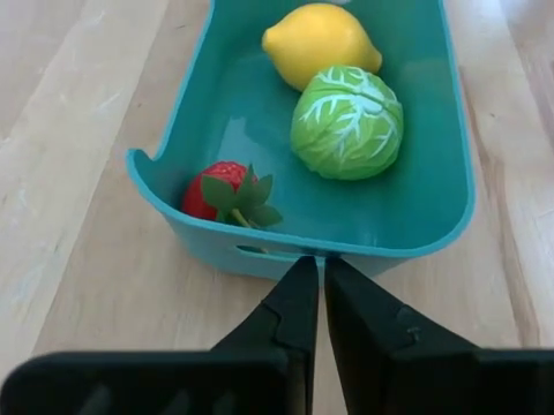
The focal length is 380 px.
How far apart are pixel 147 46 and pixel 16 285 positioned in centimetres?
13.9

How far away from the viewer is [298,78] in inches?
7.06

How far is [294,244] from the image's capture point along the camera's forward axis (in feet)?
0.32

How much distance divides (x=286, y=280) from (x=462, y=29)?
24.9cm

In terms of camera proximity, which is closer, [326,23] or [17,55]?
[326,23]

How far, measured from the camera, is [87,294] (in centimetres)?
14.0

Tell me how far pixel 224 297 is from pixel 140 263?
0.118 ft

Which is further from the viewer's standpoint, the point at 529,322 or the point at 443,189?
the point at 529,322

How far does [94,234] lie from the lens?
0.499 feet

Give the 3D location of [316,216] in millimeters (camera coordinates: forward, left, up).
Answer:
(161, -17, -4)

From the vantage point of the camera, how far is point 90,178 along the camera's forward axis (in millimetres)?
165

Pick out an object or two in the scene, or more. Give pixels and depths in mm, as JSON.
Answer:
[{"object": "yellow lemon", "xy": [321, 44], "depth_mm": 169}, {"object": "red strawberry", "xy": [219, 190], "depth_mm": 134}, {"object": "light green cabbage", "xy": [346, 122], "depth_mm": 145}]

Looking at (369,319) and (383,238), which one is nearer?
(369,319)

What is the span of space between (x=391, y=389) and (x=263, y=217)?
0.10 meters

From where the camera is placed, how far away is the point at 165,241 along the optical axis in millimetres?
154

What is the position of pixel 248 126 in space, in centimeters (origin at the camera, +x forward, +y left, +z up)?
(18.3, 1.4, 4.0)

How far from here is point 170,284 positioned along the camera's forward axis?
0.476ft

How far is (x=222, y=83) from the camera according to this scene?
0.19 m
